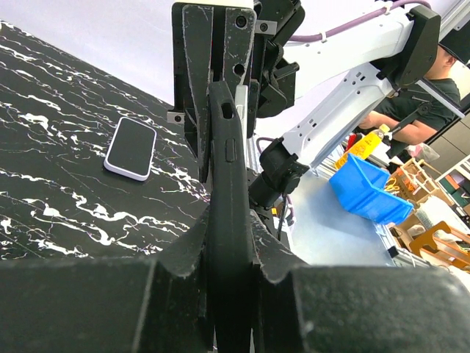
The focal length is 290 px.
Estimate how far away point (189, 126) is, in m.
0.238
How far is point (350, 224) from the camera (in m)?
0.814
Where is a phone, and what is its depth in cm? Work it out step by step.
Pixel: (129, 154)
Edge pixels: (111, 141), (152, 156)
Apparent size = √((152 − 111)² + (156 − 141)²) = 44 px
True size ≈ 7.5 cm
Depth = focal length × true size ÷ apparent size = 290 × 7.5 ÷ 44 = 49.4 cm
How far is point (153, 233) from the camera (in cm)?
43.4
